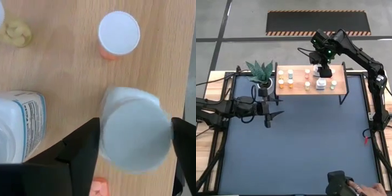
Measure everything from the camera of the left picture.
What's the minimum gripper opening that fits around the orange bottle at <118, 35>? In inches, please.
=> approximately 1.0in
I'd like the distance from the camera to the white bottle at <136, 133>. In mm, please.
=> approximately 94mm
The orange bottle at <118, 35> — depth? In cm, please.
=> approximately 10.8cm
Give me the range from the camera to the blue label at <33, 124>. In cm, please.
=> approximately 13.1cm
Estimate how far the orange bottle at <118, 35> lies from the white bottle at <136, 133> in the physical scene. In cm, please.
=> approximately 5.9cm
